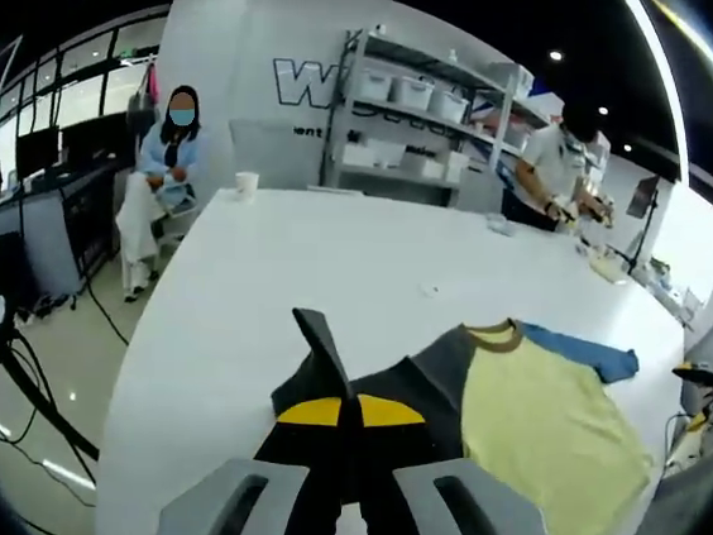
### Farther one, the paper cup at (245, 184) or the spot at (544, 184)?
The spot at (544, 184) is more distant.

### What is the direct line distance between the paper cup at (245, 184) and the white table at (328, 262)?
Roughly 387 mm in a straight line.

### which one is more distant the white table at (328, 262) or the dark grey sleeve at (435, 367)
Probably the white table.

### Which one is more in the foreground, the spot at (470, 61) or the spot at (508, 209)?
The spot at (508, 209) is in front.

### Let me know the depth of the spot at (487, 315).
437 mm from the camera.

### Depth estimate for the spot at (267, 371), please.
Around 264 mm.

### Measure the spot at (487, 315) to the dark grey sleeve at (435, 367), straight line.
Best guess: 192 mm.

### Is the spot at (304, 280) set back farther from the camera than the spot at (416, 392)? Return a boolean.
true

